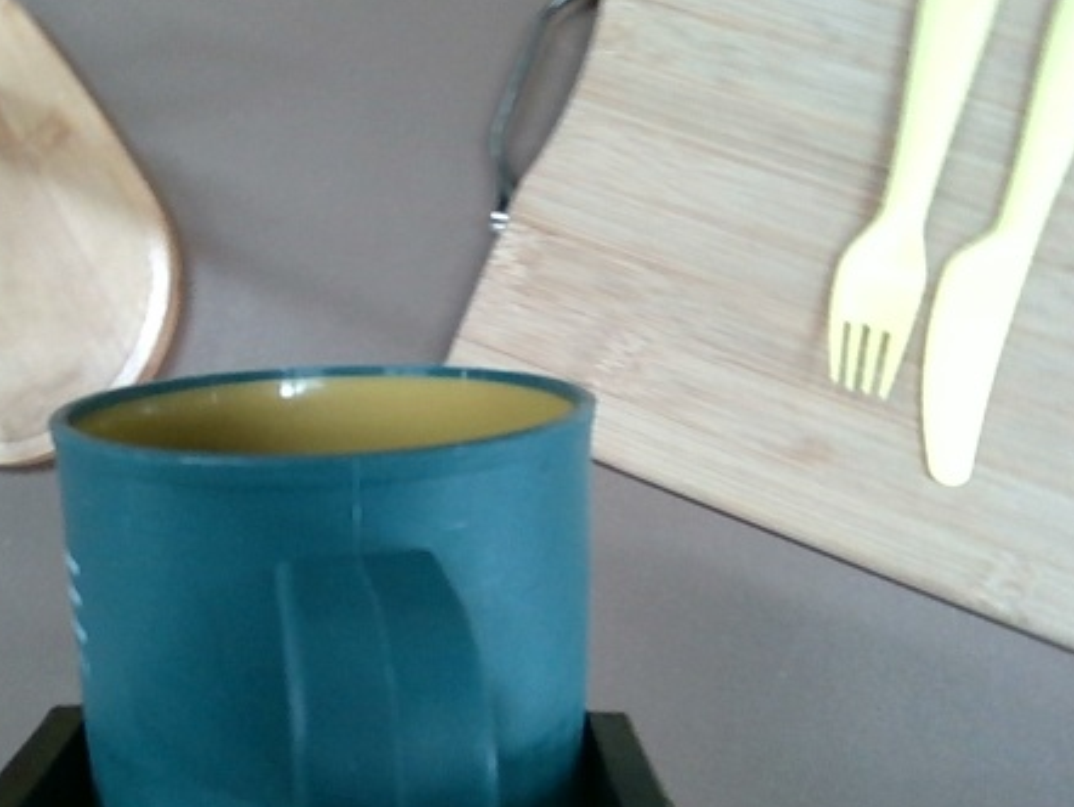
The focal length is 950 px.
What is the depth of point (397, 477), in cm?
10.2
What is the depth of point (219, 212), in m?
0.363
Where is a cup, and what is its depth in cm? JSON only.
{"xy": [329, 562], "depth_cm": 10.2}
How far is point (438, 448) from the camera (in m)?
0.104
